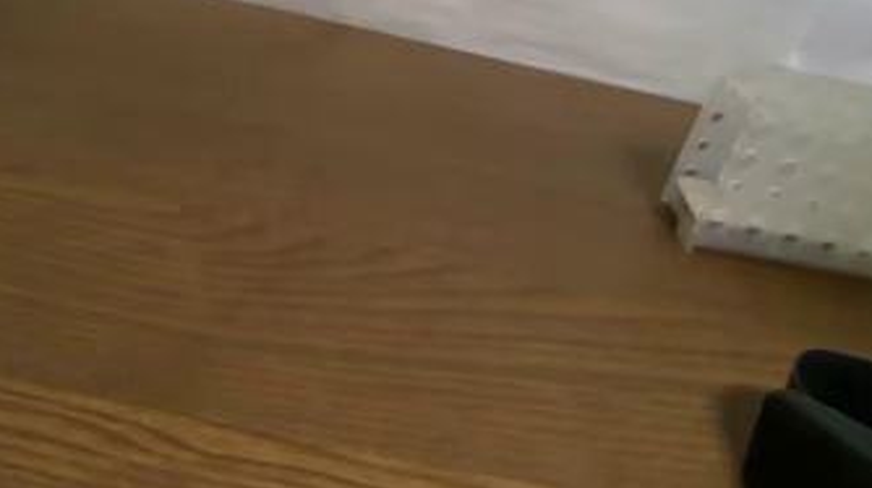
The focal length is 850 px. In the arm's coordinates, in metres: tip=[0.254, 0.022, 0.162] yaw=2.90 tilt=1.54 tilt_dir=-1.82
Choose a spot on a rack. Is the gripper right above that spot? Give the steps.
Rack: at (857, 183)
Where the gripper would land: below the image
Offset right in the image: about 0.285 m
Offset up in the image: about 0.324 m
Image right, in the arm's axes = (cos(yaw), sin(yaw)) = (cos(2.90), sin(2.90)) = (-0.971, 0.239)
Image up, in the arm's axes = (-sin(yaw), cos(yaw)) = (-0.239, -0.971)
Move = offset right * image right + offset up * image up = 0.285 * (-0.971, 0.239) + 0.324 * (-0.239, -0.971) = (-0.354, -0.246) m
New position = tip + move = (0.254, 0.022) + (-0.354, -0.246) = (-0.100, -0.224) m
Distance to move = sqrt((-0.354)^2 + (-0.246)^2) = 0.431 m
Lined up (within 0.02 m)? 0.431 >= 0.02, so no
